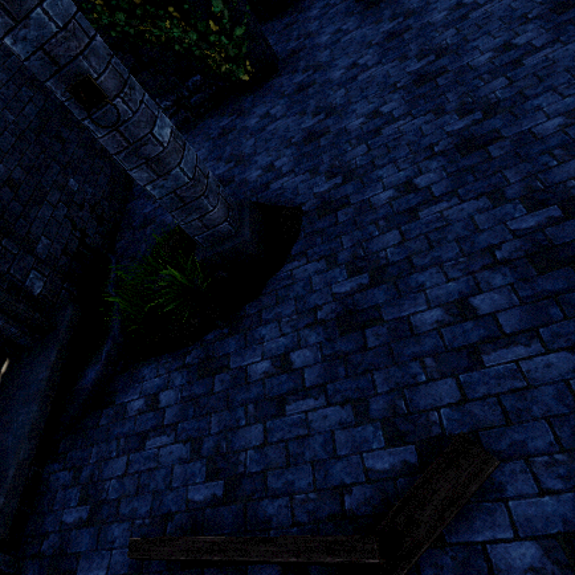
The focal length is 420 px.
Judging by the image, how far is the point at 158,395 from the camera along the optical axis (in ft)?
14.3

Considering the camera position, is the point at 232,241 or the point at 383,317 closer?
the point at 383,317

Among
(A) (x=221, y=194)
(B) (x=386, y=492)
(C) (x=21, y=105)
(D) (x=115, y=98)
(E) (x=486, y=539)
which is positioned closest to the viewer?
(E) (x=486, y=539)

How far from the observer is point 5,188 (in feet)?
16.6

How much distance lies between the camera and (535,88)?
4266 millimetres

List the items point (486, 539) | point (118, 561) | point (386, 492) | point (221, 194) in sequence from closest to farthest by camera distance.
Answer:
point (486, 539), point (386, 492), point (118, 561), point (221, 194)

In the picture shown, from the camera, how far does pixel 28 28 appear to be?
2.68 meters

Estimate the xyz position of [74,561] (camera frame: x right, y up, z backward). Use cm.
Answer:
(-186, -236, -372)

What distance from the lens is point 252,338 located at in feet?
13.7

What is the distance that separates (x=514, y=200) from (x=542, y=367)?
145 cm

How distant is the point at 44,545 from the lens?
3.97 m

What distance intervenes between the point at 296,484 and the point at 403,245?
2163 mm

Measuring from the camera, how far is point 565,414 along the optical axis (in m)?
2.76

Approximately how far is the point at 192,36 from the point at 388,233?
17.1 feet

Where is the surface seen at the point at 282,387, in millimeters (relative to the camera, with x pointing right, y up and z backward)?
(-63, -831, -3722)

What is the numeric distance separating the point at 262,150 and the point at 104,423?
417 centimetres

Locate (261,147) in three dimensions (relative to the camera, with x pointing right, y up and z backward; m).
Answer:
(-0.40, 2.11, -6.18)

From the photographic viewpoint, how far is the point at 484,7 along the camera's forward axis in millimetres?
5445

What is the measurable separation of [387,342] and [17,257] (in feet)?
14.4

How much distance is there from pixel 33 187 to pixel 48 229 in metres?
0.66

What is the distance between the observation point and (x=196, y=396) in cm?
410

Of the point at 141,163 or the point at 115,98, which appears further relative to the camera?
the point at 141,163

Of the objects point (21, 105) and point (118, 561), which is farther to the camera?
point (21, 105)
